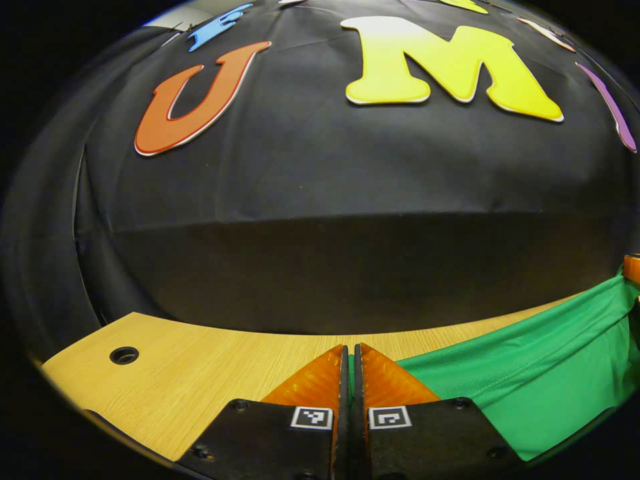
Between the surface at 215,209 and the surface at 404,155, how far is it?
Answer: Approximately 21.7 centimetres.
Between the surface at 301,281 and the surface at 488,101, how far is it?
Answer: Approximately 35.2 centimetres.
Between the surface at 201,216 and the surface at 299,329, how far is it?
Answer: Approximately 20.1 centimetres.
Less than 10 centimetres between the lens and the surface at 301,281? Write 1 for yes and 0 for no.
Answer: 0
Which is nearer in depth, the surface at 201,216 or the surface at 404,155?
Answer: It looks like the surface at 404,155 is nearer.
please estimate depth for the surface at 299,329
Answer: Depth: 25.3 centimetres.
